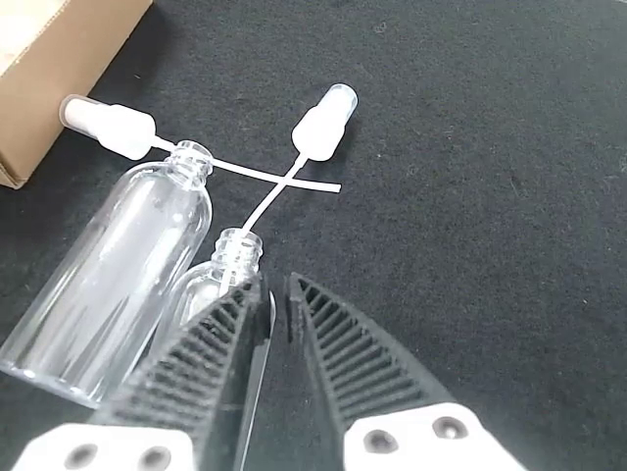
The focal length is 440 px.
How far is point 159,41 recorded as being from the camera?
266mm

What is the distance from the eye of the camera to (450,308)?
200 mm

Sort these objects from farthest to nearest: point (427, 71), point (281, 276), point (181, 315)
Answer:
1. point (427, 71)
2. point (281, 276)
3. point (181, 315)

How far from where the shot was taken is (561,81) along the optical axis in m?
0.278

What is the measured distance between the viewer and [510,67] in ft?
0.921

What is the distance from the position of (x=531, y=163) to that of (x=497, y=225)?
0.049 m

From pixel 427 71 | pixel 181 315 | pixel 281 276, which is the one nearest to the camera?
pixel 181 315

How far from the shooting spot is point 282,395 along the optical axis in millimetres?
176

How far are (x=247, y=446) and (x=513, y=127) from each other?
0.717 ft

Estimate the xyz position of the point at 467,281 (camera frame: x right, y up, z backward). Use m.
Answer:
(0.075, -0.024, -0.207)

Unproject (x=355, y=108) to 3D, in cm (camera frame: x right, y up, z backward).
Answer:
(2.7, 7.0, -25.3)

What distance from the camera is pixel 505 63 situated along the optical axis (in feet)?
0.924

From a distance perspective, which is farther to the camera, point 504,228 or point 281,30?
point 281,30

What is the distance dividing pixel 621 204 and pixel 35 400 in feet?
0.949

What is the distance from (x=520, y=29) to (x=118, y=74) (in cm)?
25.9

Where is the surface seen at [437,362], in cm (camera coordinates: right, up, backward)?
(5.5, -5.6, -18.8)

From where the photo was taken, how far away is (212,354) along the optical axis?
0.103 meters

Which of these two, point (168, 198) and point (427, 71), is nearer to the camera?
point (168, 198)

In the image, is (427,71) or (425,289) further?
(427,71)

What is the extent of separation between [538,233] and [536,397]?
0.081 m

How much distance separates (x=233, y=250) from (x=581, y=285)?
16.4 centimetres

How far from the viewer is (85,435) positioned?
7.7 centimetres

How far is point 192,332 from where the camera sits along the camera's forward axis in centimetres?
10.9
